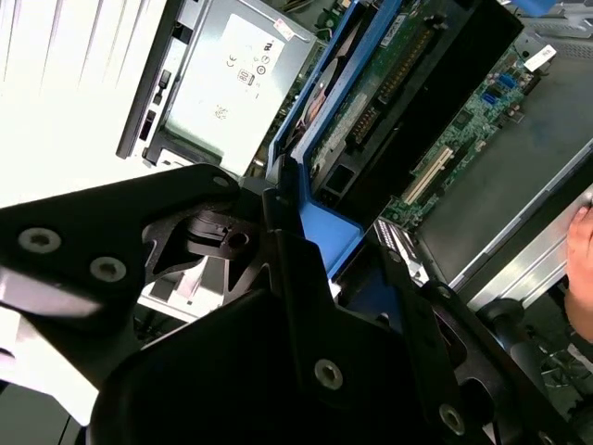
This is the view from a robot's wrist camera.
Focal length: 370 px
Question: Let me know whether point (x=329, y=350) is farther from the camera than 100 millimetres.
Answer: No.

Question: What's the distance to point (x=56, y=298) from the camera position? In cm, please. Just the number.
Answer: 6.2

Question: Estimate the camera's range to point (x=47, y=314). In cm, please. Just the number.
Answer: 6.4

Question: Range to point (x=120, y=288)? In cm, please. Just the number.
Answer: 6.6

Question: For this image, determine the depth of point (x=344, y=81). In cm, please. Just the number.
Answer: 15.4

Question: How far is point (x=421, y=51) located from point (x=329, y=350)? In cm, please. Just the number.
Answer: 9.7

